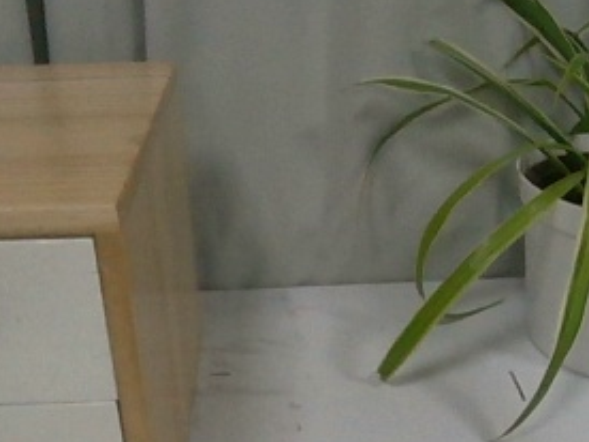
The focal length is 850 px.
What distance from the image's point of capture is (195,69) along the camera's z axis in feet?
2.054

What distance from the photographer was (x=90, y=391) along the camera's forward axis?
1.191 ft

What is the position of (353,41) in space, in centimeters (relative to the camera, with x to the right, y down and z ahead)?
(4.1, -12.5, 62.7)

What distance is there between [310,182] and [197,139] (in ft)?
0.305

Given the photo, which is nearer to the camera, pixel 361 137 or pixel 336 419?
pixel 336 419

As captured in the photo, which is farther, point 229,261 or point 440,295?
point 229,261

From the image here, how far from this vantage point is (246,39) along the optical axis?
622 mm

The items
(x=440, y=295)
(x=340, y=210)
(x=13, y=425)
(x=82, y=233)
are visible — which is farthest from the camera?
(x=340, y=210)

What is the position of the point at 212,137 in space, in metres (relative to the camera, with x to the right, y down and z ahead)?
(-0.062, -0.061, 0.651)

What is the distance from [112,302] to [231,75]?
12.50 inches

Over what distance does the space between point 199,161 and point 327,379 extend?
194mm

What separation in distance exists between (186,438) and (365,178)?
261 mm

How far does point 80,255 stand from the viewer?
0.338 metres

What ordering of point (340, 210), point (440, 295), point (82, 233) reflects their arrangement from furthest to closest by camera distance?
point (340, 210)
point (440, 295)
point (82, 233)

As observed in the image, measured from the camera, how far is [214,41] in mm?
619

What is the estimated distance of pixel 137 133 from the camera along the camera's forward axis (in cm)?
42.1

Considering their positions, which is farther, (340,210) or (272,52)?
(340,210)

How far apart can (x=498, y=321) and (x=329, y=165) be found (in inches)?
7.00

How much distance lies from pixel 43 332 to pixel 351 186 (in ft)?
1.195

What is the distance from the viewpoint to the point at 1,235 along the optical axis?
333mm

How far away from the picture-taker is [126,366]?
0.359 meters

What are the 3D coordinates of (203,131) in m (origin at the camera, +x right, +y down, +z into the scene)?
(-0.068, -0.065, 0.647)

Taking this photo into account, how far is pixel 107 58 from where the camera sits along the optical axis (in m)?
0.611
